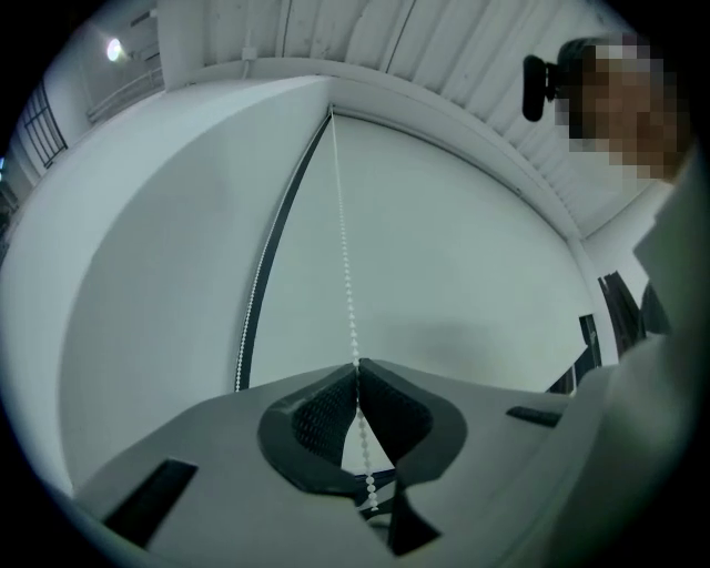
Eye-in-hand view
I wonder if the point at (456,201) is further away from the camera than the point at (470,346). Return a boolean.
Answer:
True
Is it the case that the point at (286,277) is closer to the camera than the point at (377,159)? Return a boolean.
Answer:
True
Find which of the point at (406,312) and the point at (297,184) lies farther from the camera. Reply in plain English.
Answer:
It would be the point at (297,184).
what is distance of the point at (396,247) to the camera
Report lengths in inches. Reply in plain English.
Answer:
13 inches, roughly.
